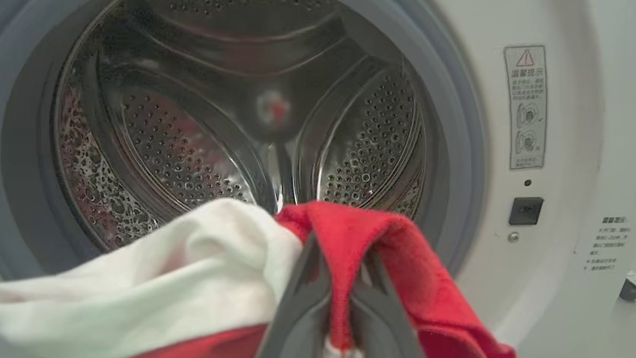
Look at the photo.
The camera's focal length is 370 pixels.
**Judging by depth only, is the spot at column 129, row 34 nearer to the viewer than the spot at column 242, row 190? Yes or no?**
Yes.

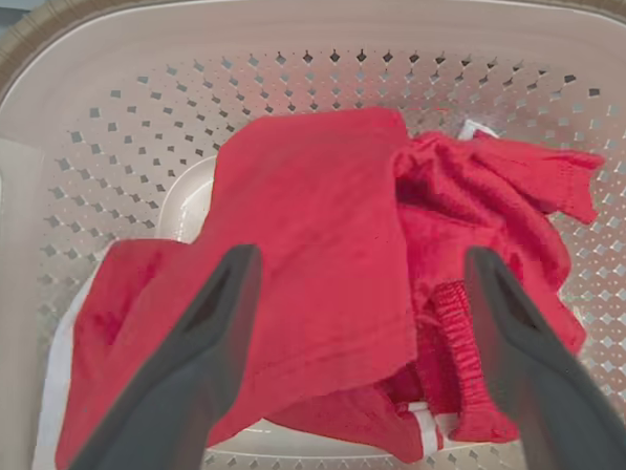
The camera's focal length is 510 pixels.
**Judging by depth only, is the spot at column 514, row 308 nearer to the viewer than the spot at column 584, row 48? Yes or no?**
Yes.

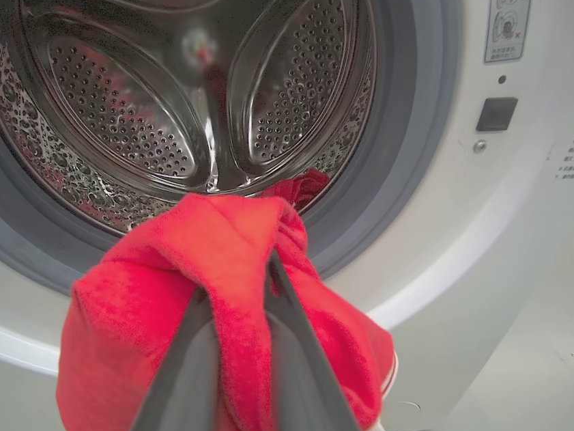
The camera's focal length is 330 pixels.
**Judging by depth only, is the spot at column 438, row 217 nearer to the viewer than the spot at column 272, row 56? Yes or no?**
Yes.

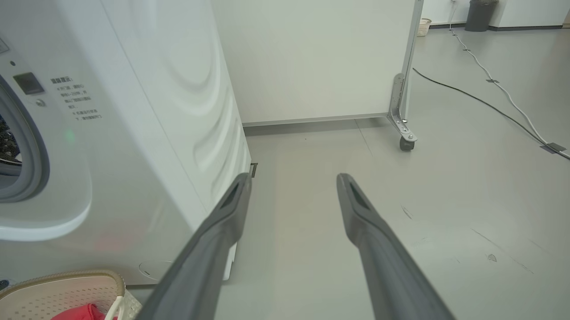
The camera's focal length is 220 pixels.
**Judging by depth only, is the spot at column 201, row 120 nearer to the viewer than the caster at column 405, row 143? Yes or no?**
Yes.

